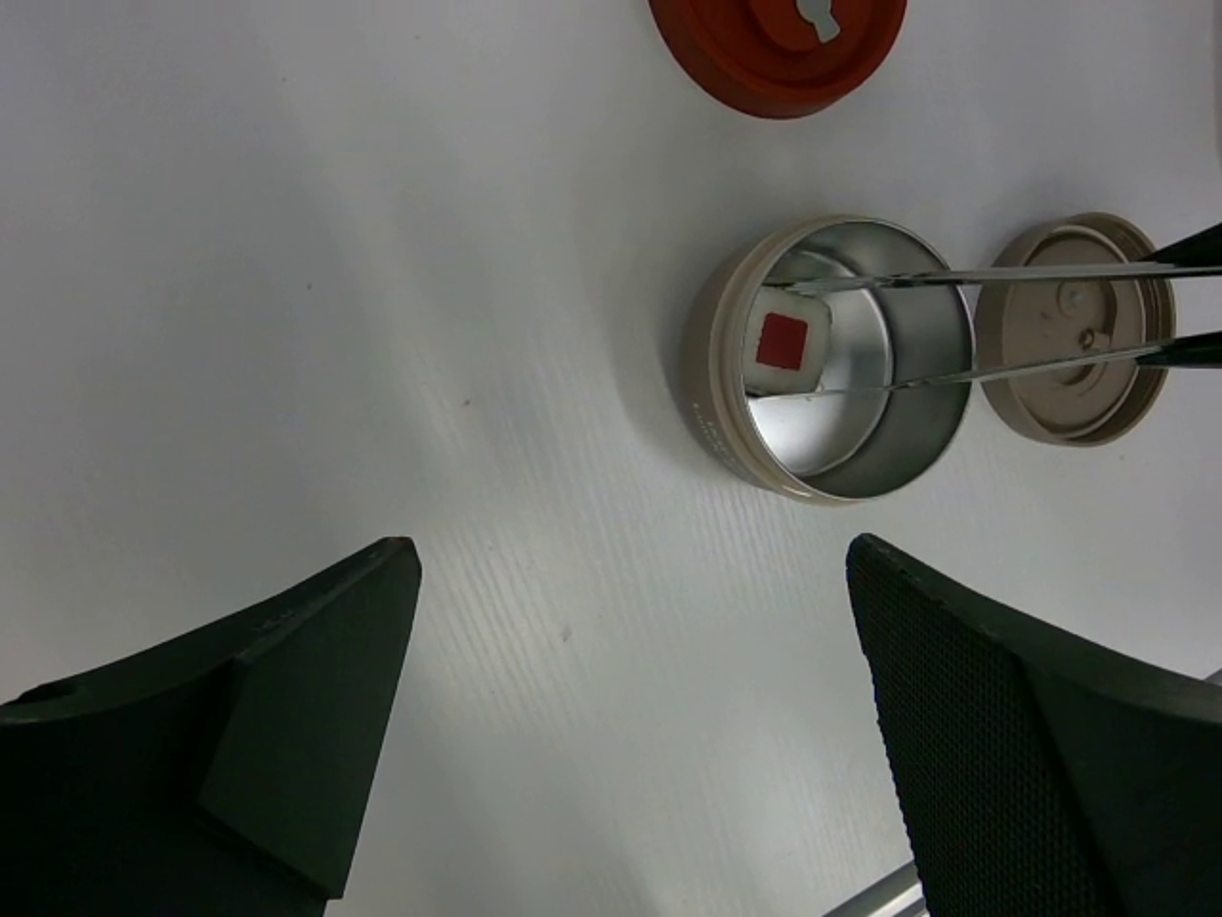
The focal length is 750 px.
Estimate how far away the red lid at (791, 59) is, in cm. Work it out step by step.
Real size ≈ 9.0 cm
Opposite edges: (676, 59), (883, 59)
Size in pixels = 883 - 676 = 207 px
Distance = focal length * real size / size in pixels = 750 * 9.0 / 207 = 32.6 cm
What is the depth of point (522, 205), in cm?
29.1
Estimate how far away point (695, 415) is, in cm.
32.2
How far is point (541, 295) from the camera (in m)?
0.296
